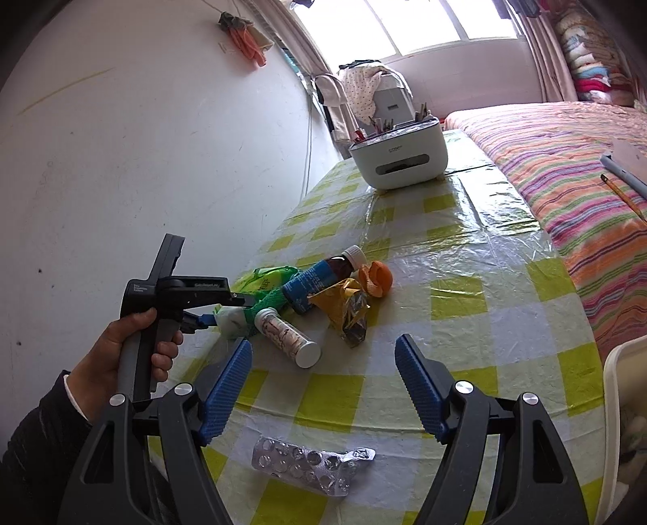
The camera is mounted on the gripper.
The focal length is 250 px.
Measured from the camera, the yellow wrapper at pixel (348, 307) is 219mm away.
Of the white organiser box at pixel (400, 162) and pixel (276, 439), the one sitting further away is the white organiser box at pixel (400, 162).
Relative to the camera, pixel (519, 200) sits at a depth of 279mm.
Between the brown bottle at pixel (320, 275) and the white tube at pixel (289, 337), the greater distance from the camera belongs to the brown bottle.
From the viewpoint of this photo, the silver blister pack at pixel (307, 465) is 139mm away.
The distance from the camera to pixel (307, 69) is 1264mm.
